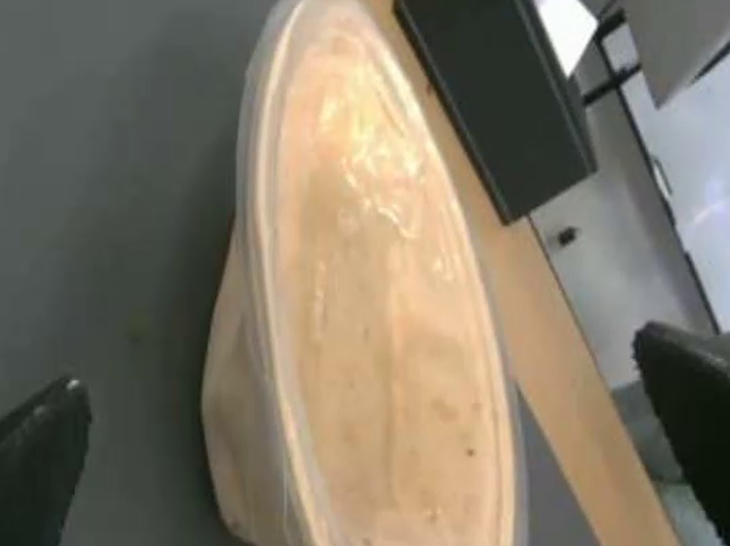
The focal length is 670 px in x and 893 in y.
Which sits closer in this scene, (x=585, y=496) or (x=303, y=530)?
(x=303, y=530)

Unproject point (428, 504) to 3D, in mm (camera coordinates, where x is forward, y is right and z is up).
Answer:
(244, 23, -64)

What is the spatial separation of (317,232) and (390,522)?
0.284ft

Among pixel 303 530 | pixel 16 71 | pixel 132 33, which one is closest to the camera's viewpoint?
pixel 303 530

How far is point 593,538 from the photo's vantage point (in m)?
0.56

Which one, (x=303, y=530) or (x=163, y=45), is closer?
(x=303, y=530)

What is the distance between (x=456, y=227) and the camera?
11.68 inches

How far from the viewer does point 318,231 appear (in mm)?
260

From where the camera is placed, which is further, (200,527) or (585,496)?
(585,496)

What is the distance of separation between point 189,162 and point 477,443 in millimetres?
138

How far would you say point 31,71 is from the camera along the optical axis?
191 millimetres

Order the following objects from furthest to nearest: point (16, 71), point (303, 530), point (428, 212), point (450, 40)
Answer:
point (450, 40)
point (428, 212)
point (16, 71)
point (303, 530)

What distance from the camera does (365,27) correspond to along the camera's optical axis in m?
0.27

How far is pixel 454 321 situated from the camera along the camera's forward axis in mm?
285

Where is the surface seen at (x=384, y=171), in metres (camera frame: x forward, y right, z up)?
(0.283, 0.007, 0.032)

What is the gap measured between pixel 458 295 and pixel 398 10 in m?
0.32

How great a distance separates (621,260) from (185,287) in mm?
2953

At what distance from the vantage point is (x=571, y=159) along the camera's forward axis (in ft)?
2.00

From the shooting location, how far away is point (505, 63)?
56.9 centimetres

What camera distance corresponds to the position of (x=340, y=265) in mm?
268

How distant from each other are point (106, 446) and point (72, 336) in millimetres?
24

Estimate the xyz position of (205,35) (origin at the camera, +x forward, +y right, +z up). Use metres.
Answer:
(0.286, -0.070, 0.078)

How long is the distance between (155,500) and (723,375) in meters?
0.14
